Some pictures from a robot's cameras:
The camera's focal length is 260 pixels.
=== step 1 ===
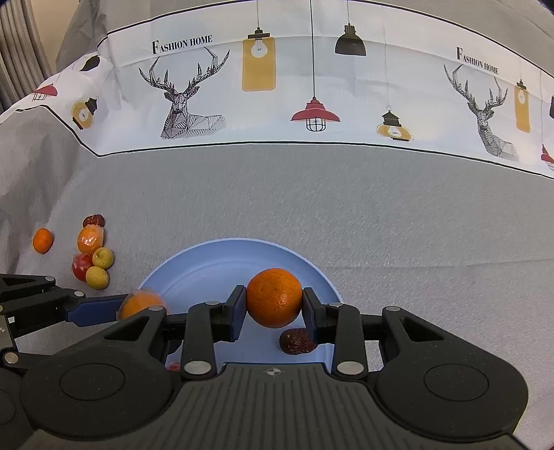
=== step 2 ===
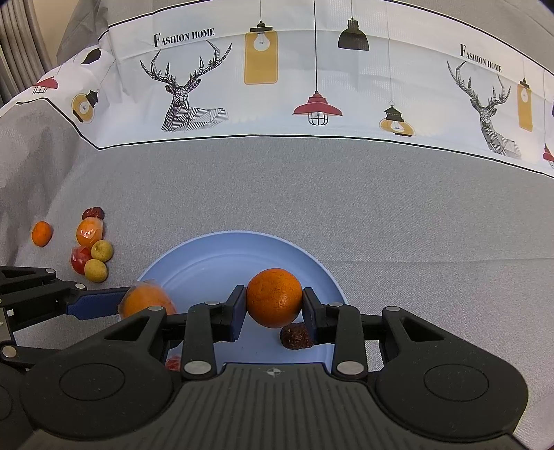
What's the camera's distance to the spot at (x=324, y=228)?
274 mm
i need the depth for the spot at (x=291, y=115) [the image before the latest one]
407 mm
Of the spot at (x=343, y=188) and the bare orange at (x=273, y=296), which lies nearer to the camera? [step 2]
The bare orange at (x=273, y=296)
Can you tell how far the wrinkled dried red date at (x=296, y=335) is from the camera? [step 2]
192 mm
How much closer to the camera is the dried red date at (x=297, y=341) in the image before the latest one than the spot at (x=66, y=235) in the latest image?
90 mm
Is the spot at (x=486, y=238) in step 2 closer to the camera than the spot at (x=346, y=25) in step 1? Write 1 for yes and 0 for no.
1
